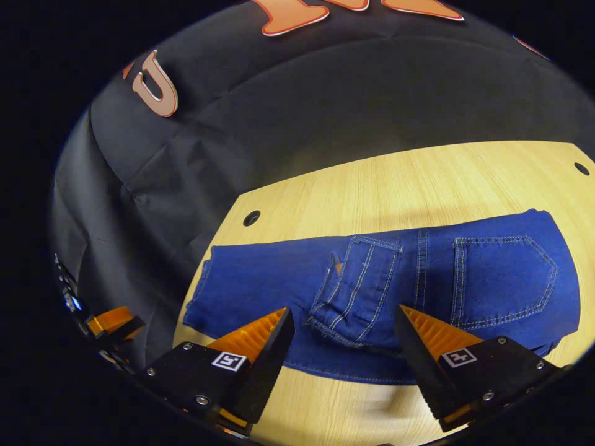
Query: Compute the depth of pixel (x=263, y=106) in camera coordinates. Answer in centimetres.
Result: It's about 33.5 centimetres away.
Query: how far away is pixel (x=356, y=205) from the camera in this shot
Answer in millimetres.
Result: Somewhere near 349 millimetres.
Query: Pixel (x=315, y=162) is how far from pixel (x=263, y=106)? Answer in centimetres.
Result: Roughly 19.5 centimetres in a straight line.
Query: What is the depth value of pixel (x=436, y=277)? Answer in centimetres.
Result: The depth is 14.3 centimetres.
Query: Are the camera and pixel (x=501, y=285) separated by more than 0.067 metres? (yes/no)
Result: Yes
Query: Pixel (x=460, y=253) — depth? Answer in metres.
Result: Roughly 0.141 metres.
